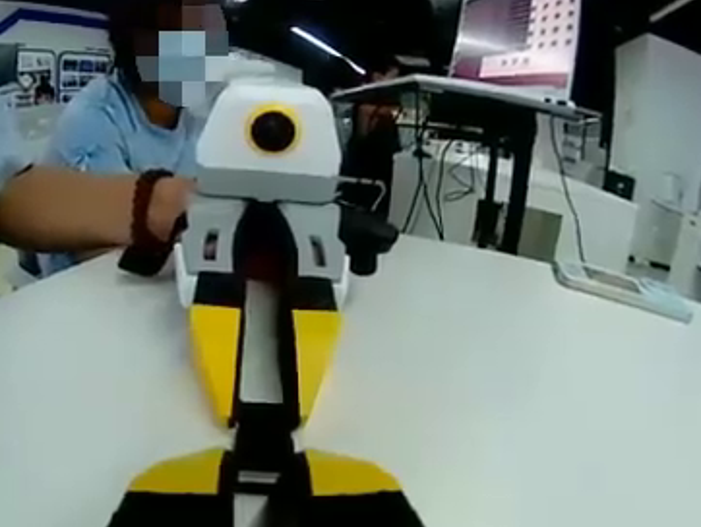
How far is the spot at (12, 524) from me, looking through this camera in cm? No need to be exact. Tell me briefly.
Maybe 7 cm.
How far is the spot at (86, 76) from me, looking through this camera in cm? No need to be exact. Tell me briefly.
Maybe 345 cm.
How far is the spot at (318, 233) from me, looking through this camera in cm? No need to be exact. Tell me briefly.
Maybe 21 cm.
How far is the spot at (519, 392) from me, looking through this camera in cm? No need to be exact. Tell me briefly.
Maybe 18 cm.
